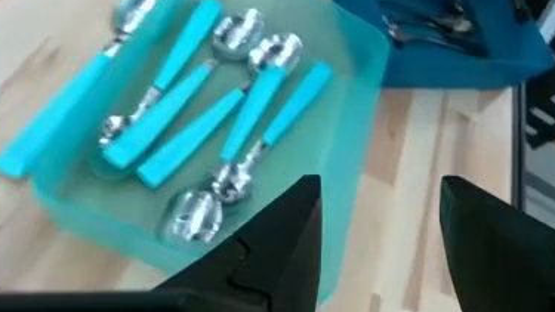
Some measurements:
To point right at the teal tray at pixel column 98, row 200, I need to shift 0.169 m to the left and 0.106 m down.
For the fingertips to be even with the teal tray at pixel column 98, row 200, the arm must advance 0.180 m.
